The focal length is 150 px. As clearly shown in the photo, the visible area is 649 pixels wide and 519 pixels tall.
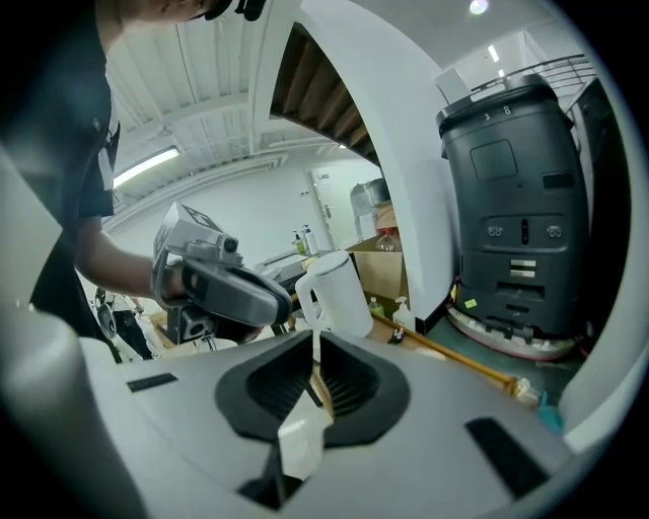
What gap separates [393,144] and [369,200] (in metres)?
1.318

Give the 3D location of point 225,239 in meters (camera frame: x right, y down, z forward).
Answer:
(-0.117, -0.024, 0.178)

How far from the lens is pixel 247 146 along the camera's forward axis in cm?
231.4

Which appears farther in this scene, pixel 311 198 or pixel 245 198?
pixel 311 198

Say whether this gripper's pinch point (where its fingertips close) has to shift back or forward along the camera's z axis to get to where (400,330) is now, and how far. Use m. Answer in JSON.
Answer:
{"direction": "forward", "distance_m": 0.267}

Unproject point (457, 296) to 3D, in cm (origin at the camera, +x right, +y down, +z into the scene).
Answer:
(71.9, 19.5, 61.2)

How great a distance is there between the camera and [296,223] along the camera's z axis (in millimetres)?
3265

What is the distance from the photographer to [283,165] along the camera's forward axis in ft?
10.066

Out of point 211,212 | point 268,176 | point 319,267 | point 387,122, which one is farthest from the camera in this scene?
point 268,176

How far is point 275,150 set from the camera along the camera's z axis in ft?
8.030

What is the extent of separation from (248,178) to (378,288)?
3240 millimetres

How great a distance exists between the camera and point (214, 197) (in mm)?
2637

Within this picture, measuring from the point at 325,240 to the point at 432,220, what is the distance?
2.873m

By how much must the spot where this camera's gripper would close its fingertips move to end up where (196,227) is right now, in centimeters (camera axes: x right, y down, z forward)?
(-13.2, -8.8, 4.1)

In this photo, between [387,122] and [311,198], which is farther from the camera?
[311,198]

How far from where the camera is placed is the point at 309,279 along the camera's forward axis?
1.300 ft

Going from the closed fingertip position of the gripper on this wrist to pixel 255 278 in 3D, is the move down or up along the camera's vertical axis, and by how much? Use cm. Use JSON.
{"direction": "up", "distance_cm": 3.2}

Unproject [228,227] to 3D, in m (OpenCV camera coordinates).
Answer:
(-1.778, -0.620, 2.807)

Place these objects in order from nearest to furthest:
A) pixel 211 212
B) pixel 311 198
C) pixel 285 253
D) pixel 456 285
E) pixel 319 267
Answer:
pixel 319 267
pixel 456 285
pixel 285 253
pixel 211 212
pixel 311 198

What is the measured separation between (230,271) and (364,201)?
1.978 meters

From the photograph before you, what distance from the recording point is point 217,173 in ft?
7.533

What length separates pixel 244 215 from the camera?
2.895 metres

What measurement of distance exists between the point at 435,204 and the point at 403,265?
0.366 metres

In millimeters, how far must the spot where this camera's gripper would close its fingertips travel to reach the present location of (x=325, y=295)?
315

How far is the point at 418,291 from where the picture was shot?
0.682 meters

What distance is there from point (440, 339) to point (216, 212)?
363.3cm

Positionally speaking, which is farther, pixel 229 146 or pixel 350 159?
pixel 350 159
